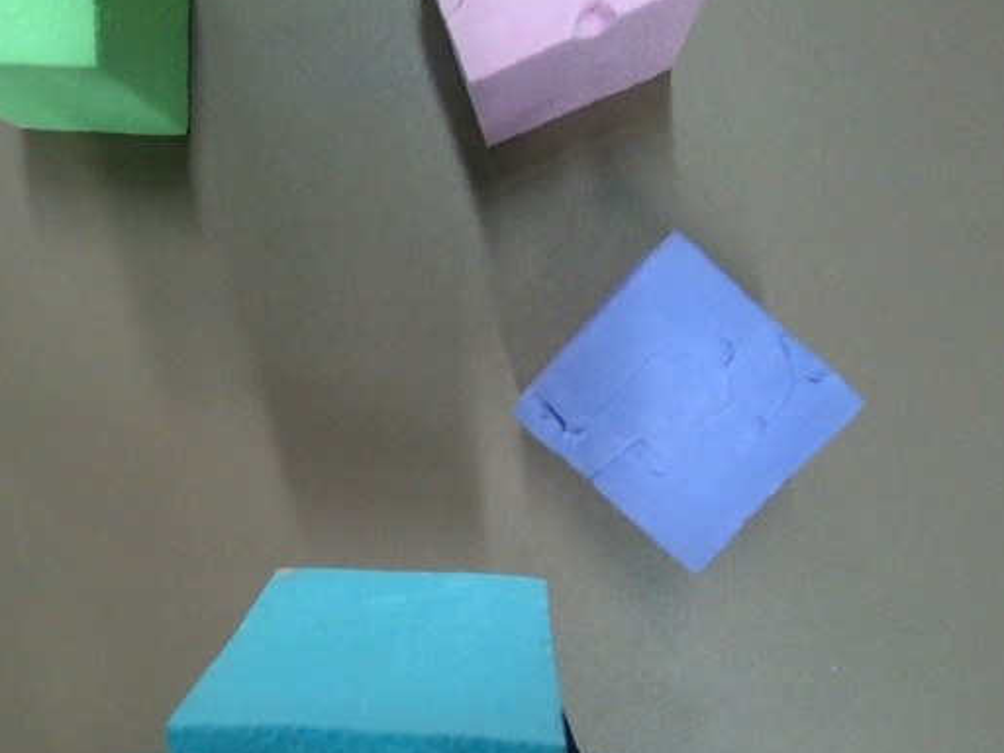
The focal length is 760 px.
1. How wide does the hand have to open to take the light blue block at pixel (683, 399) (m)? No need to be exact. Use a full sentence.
Measured across, the light blue block at pixel (683, 399) comes to 0.06 metres.
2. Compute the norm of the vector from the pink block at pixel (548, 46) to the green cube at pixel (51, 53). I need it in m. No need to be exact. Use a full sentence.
A straight line from the pink block at pixel (548, 46) to the green cube at pixel (51, 53) would be 0.12 metres long.
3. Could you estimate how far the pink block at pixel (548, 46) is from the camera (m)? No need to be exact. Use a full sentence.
Relative to the camera, the pink block at pixel (548, 46) sits at a depth of 0.18 metres.
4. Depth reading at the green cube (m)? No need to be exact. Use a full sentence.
The distance between the lens and the green cube is 0.19 metres.
